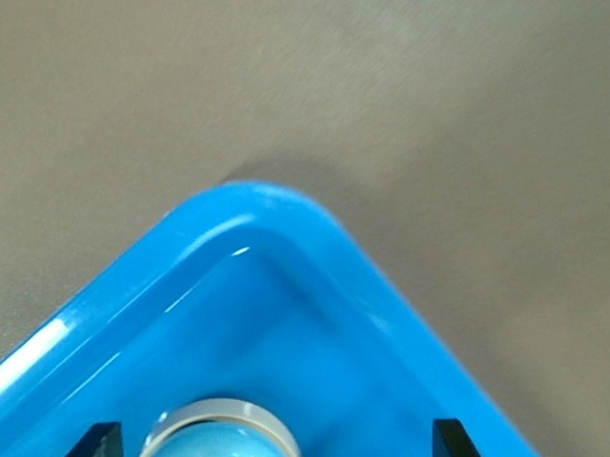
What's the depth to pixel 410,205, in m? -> I'd say 0.204 m.
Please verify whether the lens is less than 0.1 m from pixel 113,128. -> nope
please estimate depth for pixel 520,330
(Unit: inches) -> 8.4 in or so.
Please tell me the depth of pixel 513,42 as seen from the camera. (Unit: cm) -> Depth: 20.2 cm.
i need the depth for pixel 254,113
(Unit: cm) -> It's roughly 19.6 cm from the lens.
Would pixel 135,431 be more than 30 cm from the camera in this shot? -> nope
